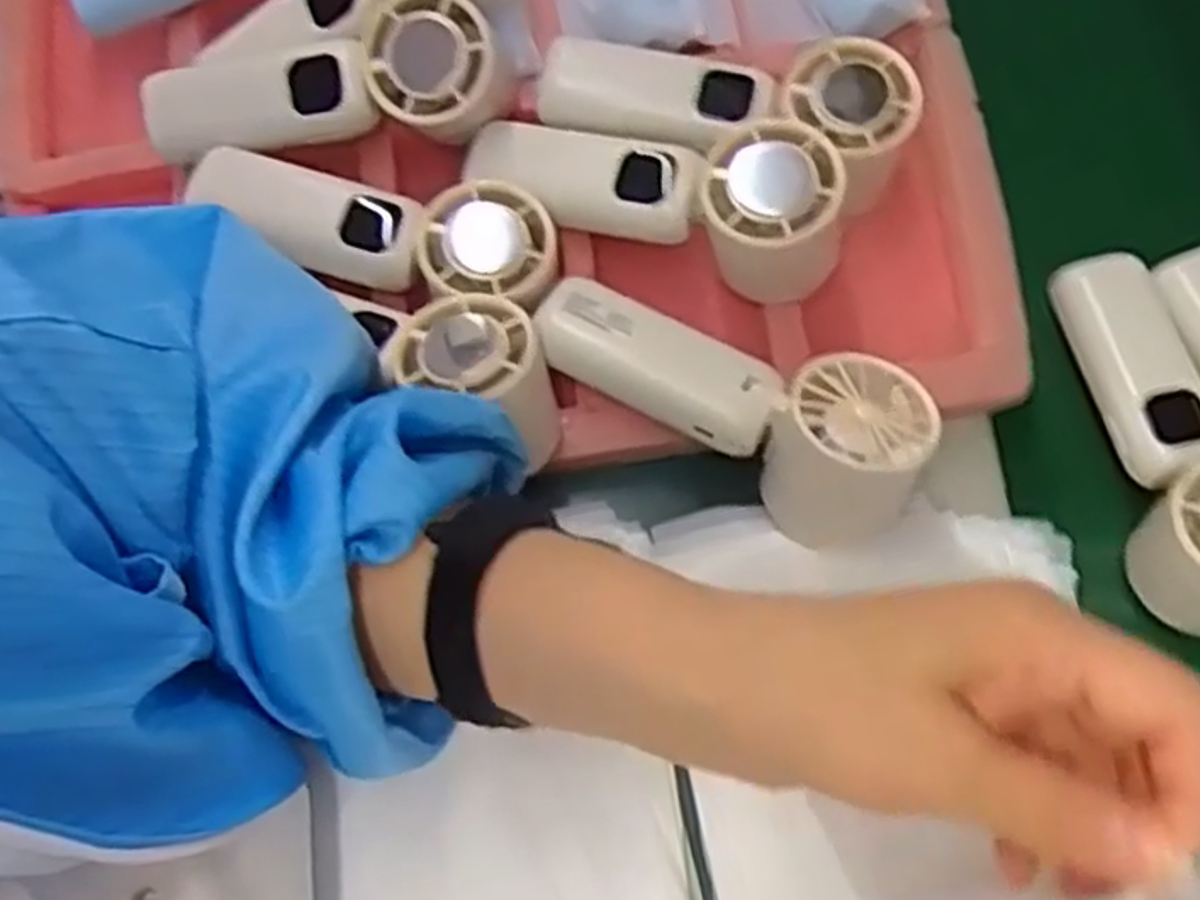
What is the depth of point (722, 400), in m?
0.396
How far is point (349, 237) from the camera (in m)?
0.427
